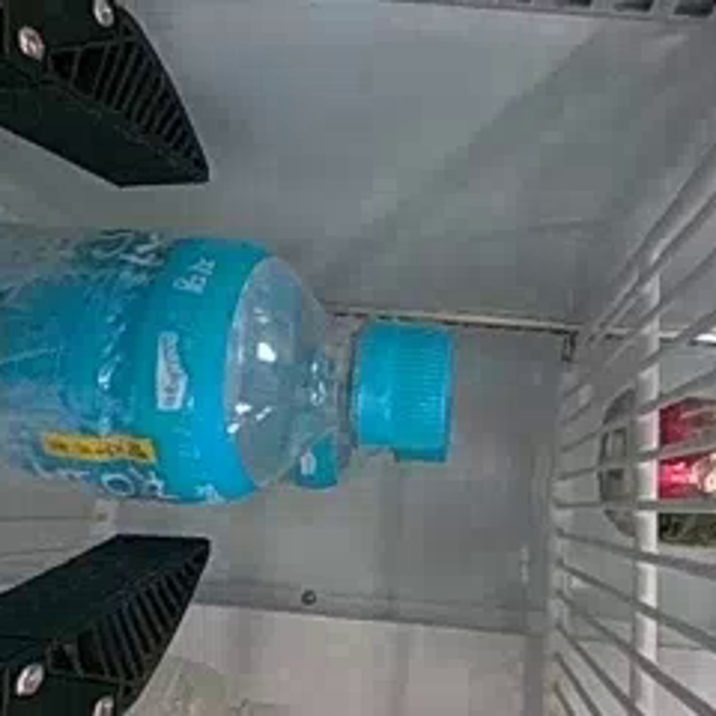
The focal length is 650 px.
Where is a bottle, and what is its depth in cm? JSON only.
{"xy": [126, 368], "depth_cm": 13.0}
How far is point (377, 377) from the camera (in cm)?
14.9
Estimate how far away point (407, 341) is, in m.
0.15
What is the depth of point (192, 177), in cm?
18.1
